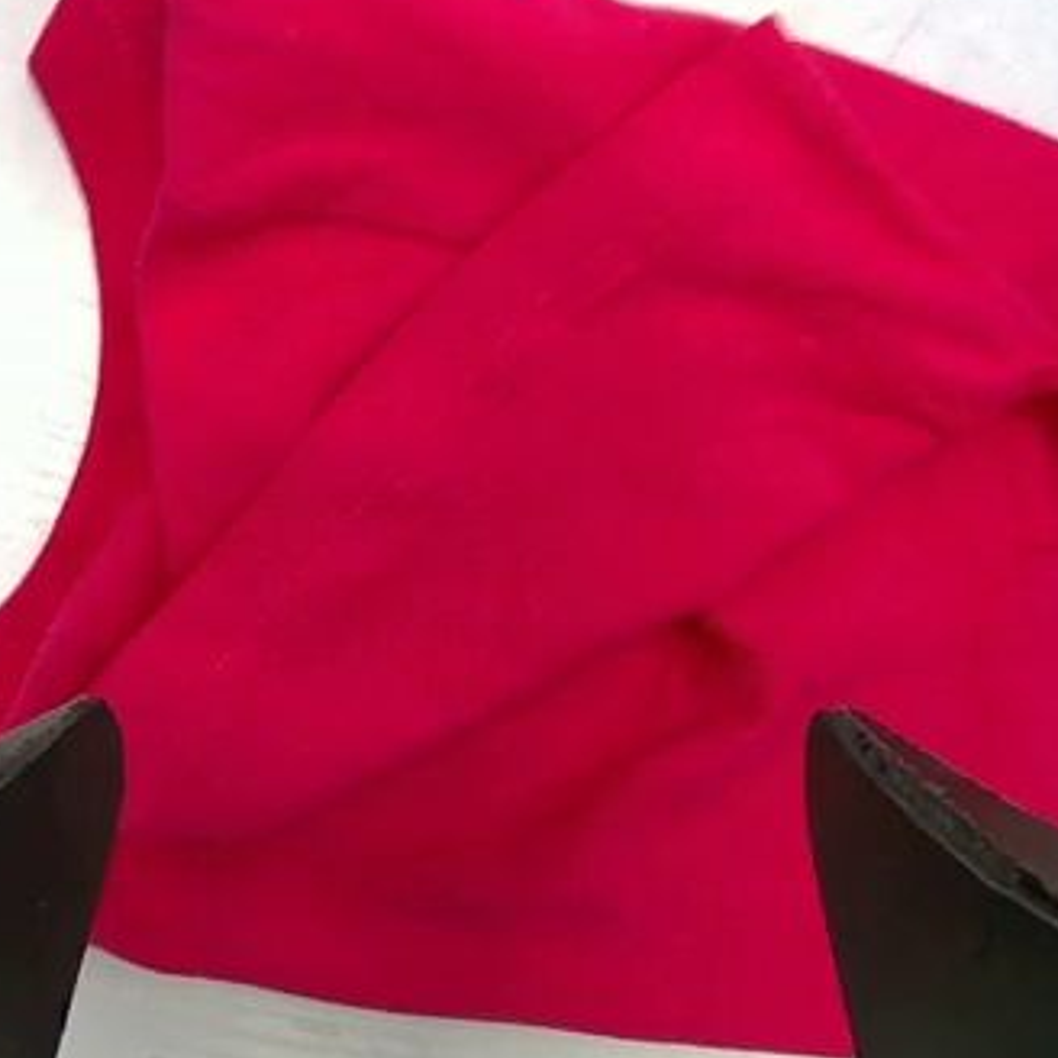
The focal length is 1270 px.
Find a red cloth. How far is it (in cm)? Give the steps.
Pixel: (614, 385)
Edges: (674, 1038), (891, 78)
Size in pixels = √((891 − 674)² + (1038 − 78)²) = 984 px
Real size ≈ 21.5 cm
Distance from the camera = focal length × real size ÷ size in pixels = 1270 × 21.5 ÷ 984 = 27.7 cm
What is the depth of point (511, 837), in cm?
25.7
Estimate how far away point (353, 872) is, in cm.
24.5
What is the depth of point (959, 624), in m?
0.290
